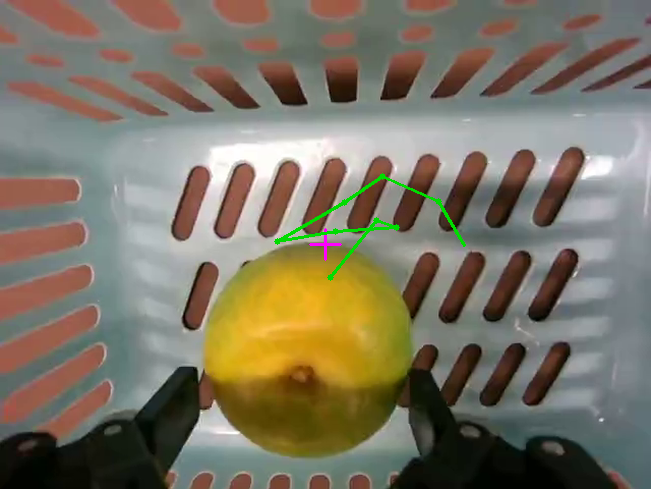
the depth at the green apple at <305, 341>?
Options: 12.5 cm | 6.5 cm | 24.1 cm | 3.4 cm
12.5 cm
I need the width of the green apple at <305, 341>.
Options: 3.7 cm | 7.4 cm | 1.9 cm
7.4 cm
